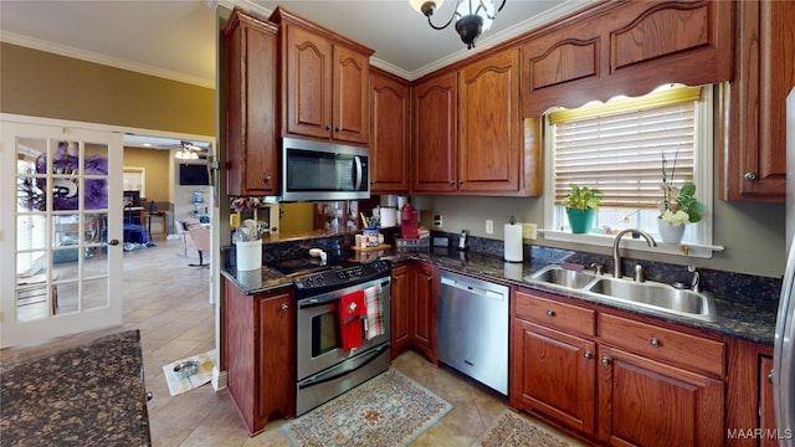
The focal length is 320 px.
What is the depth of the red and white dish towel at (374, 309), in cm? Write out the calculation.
Endpoints: (372, 286), (374, 338)
Real span ≈ 36.9 cm
Span in pixels = √((374 - 372)² + (338 - 286)²) = 52 px
Depth = focal length · real span / span in pixels = 320 · 36.9 / 52 = 227.1 cm
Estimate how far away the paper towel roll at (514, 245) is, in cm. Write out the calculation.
Endpoints: (513, 223), (513, 262)
Real span ≈ 30.1 cm
Span in pixels = 262 - 223 = 39 px
Depth = focal length · real span / span in pixels = 320 · 30.1 / 39 = 247.0 cm
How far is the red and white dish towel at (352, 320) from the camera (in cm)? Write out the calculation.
Endpoints: (351, 292), (355, 348)
Real span ≈ 37.7 cm
Span in pixels = √((355 - 351)² + (348 - 292)²) = 56 px
Depth = focal length · real span / span in pixels = 320 · 37.7 / 56 = 215.4 cm
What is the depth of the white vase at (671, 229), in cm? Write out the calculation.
Endpoints: (657, 228), (685, 228)
Real span ≈ 15.8 cm
Span in pixels = 685 - 657 = 28 px
Depth = focal length · real span / span in pixels = 320 · 15.8 / 28 = 180.6 cm
